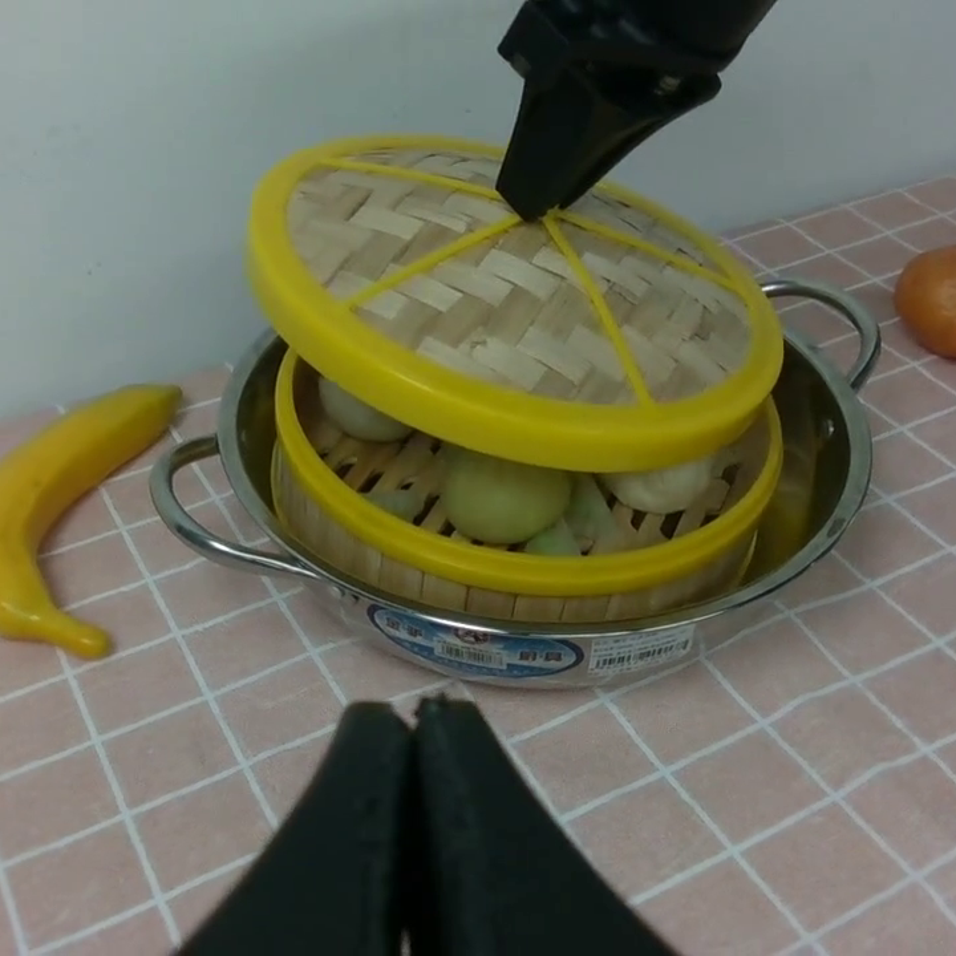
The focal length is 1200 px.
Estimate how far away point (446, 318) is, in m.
0.417
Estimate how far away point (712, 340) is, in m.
0.441
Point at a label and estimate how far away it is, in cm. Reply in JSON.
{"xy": [636, 652], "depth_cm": 44.0}
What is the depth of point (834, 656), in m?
0.500
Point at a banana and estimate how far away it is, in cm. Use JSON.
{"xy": [98, 436], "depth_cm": 57.7}
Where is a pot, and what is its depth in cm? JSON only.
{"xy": [477, 648], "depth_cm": 43.8}
